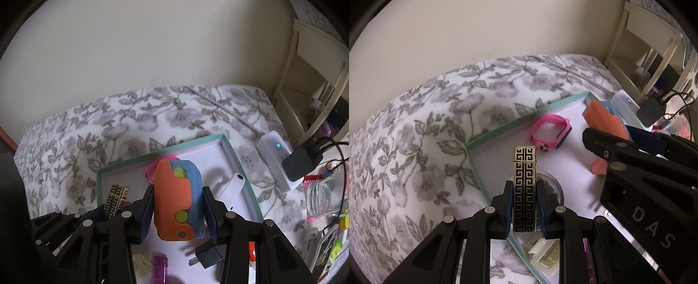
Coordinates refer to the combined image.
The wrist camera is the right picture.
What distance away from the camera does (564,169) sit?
0.180 meters

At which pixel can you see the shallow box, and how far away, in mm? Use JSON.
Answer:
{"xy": [502, 129], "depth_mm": 178}

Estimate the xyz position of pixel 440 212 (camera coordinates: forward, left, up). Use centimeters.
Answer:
(15.4, 12.0, -9.1)

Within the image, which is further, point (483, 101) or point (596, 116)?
point (483, 101)

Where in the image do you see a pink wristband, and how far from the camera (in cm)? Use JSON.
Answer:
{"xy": [551, 132], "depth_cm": 20.2}

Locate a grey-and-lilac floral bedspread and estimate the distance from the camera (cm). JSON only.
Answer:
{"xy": [414, 131], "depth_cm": 20.5}

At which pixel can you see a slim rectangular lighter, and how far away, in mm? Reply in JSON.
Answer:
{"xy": [524, 188], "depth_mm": 110}

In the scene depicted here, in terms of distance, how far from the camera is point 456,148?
0.632 feet

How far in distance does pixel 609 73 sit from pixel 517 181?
1.342 feet

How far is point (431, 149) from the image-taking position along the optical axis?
19.1cm

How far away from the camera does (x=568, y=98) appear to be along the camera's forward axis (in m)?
0.199

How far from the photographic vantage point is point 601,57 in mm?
349

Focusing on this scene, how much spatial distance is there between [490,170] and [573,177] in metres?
0.115

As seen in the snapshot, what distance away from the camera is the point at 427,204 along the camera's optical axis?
156mm

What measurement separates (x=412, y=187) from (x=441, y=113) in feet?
0.492

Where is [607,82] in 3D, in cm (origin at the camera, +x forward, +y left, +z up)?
(27.3, -22.8, 18.2)

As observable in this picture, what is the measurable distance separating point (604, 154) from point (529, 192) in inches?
2.60

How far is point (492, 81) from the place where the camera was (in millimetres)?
251

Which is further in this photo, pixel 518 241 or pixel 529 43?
pixel 529 43

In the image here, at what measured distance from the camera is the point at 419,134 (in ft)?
0.661
